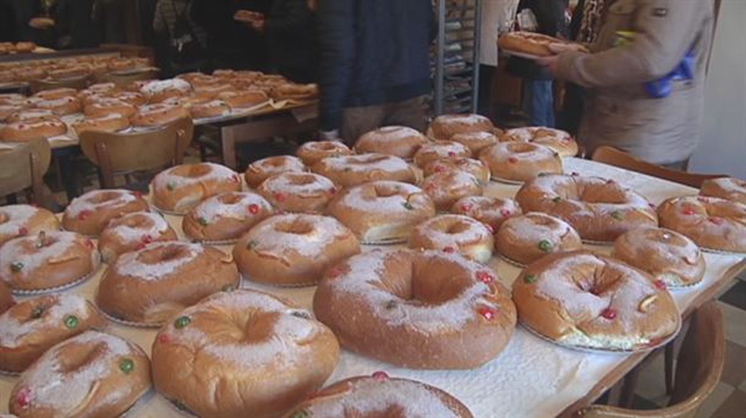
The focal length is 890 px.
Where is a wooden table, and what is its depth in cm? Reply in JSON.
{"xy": [263, 127], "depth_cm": 328.9}
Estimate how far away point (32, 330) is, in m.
1.488
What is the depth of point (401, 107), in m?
3.002
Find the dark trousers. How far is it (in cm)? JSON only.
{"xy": [382, 118], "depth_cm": 296.6}
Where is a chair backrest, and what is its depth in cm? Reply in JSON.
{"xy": [648, 167], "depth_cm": 235.5}
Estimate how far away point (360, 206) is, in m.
1.888
